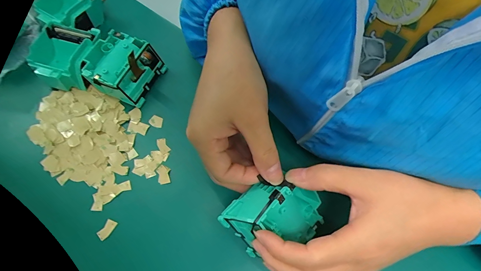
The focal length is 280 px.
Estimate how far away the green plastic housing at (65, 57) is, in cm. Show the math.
Edge pixels: (49, 24), (85, 89)
Real size ≈ 9.4 cm
Apparent size = √((85 - 49)² + (89 - 24)²) = 74 px
Depth = focal length · real size / apparent size = 280 · 9.4 / 74 = 35.6 cm
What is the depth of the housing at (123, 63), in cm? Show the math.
Edge pixels: (93, 43), (151, 85)
Real size ≈ 8.9 cm
Apparent size = √((151 - 93)² + (85 - 43)²) = 72 px
Depth = focal length · real size / apparent size = 280 · 8.9 / 72 = 34.6 cm
